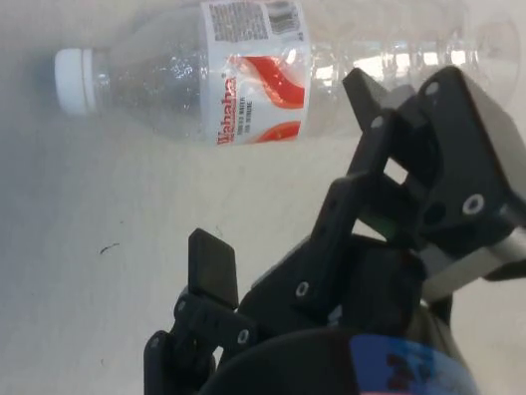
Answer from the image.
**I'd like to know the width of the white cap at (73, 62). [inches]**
0.7

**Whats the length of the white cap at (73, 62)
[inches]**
1.2

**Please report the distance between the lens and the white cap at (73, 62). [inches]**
11.6

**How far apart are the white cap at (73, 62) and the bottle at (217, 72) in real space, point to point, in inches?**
2.8

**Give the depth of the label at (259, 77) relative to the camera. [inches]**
11.2

